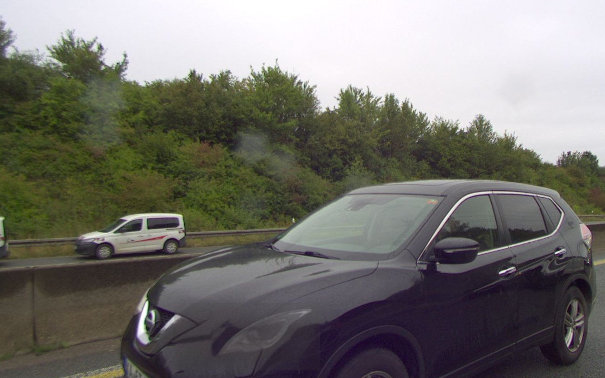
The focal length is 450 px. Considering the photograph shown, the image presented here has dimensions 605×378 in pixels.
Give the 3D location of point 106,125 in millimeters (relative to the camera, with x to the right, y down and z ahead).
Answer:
(-13408, -4210, 32559)

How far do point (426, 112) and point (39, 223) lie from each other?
44613mm

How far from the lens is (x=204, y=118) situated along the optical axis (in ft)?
113

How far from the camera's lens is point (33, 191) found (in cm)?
2596

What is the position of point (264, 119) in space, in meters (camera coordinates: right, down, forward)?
(-2.92, -5.34, 36.56)

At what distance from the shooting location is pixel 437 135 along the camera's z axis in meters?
52.8

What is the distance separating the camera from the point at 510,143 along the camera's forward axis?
60578 mm

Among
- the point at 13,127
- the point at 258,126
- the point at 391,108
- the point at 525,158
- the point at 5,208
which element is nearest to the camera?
the point at 5,208

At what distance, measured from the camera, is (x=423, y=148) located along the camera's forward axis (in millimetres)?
52918

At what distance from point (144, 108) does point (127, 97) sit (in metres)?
1.25

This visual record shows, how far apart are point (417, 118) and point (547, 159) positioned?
1270 inches

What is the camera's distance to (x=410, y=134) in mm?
51382

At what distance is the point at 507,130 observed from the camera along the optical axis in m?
61.8

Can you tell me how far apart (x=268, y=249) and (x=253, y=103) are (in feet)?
116

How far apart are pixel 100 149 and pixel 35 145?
350 cm

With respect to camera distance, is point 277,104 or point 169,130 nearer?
point 169,130

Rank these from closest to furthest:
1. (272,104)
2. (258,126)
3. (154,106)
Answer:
(154,106)
(258,126)
(272,104)

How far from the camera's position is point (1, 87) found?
31.2 m

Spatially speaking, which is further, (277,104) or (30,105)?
(277,104)

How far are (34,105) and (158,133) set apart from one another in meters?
8.01

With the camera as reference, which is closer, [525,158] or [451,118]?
[451,118]

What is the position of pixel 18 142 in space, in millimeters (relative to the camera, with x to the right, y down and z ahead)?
(-17078, -2714, 29030)

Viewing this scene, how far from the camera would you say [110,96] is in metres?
32.9
